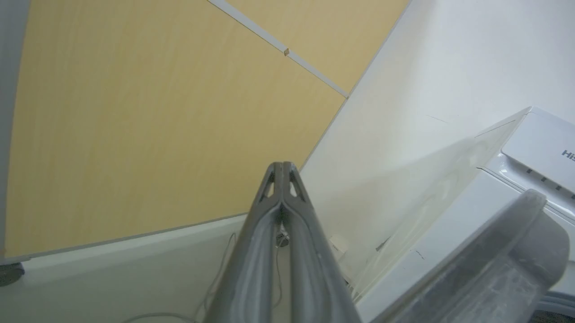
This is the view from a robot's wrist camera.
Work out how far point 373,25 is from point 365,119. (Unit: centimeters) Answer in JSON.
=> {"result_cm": 38.7}
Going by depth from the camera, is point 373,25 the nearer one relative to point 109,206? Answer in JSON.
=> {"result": false}
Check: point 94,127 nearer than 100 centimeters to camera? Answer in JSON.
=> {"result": true}
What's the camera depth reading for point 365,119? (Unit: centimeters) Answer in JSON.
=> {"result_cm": 101.5}
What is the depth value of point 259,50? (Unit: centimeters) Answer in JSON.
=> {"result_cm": 60.5}
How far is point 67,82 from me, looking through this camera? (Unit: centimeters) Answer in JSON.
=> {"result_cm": 38.4}
